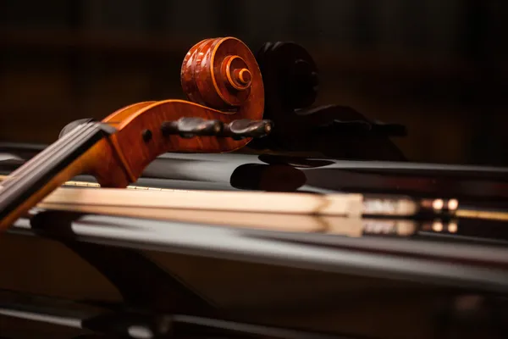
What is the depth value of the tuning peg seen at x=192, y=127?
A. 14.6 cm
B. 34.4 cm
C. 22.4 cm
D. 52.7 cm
D. 52.7 cm
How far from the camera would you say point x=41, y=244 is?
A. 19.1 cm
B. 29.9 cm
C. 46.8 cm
C. 46.8 cm
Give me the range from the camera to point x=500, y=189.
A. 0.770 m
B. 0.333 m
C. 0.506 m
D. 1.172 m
C. 0.506 m
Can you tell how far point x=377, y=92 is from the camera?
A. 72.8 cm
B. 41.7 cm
A. 72.8 cm
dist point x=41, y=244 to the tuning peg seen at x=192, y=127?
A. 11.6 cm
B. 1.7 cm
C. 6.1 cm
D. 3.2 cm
A. 11.6 cm
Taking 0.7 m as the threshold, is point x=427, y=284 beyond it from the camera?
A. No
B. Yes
A. No
